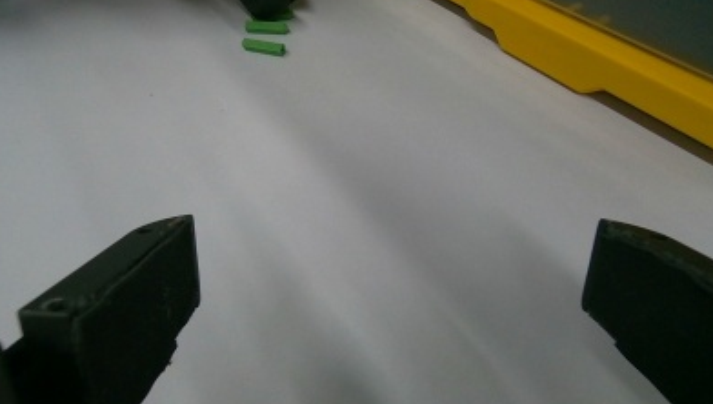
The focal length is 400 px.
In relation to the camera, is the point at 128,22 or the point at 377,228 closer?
the point at 377,228

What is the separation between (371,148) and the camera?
0.585 ft

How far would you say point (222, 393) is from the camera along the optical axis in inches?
4.84

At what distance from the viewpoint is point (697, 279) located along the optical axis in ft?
0.224

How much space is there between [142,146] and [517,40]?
194 millimetres

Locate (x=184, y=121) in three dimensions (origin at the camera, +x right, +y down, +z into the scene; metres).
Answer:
(-0.085, -0.040, 0.192)

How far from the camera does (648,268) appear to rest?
0.252 feet

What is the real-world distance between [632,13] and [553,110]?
0.049 metres

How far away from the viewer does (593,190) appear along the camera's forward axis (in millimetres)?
162

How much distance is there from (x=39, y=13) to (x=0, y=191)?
0.155m

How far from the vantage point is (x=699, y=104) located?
6.27 inches

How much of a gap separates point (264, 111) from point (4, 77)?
0.516 ft

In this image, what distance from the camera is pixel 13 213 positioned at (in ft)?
0.539

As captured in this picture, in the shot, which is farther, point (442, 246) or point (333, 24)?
point (333, 24)

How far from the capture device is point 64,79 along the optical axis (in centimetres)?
21.5

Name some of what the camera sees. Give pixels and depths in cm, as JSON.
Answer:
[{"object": "organizer", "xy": [604, 62], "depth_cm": 17.8}]

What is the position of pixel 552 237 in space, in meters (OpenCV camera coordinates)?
(0.074, 0.013, 0.151)

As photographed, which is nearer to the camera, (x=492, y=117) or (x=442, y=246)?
(x=442, y=246)
